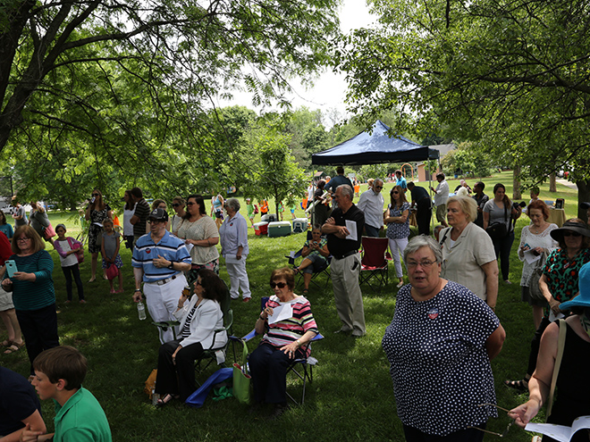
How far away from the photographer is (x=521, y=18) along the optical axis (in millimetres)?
7136

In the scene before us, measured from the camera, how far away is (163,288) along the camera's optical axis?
17.1 feet

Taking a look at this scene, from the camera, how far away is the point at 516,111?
9110 mm

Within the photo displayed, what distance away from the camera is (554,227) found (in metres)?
5.38

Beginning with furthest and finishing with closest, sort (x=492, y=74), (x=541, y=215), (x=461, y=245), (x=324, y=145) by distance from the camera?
(x=324, y=145)
(x=492, y=74)
(x=541, y=215)
(x=461, y=245)

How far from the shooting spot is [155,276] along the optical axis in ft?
17.0

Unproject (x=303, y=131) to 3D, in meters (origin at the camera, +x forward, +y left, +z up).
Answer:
(74.57, -1.43, 15.42)

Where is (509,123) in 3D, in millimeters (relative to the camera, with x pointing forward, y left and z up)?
(9114, -4496, 2038)

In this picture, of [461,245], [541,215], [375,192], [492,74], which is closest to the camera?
[461,245]

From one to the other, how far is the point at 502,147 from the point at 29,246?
9255mm

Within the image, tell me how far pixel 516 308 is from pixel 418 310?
216 inches

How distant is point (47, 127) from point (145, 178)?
304 centimetres

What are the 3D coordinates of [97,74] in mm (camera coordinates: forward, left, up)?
(9565, 4401, 3270)

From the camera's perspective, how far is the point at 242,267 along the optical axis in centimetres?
789

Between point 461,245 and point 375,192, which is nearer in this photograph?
point 461,245

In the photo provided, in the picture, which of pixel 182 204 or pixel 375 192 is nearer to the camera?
pixel 182 204

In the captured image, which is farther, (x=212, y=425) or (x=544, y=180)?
(x=544, y=180)

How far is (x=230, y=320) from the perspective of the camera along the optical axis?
503cm

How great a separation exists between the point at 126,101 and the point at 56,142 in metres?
2.02

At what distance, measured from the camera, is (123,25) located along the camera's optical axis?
8.22 m

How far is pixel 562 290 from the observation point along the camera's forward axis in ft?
12.5

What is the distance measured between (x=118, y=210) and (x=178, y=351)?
770 cm

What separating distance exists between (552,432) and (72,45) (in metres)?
8.56
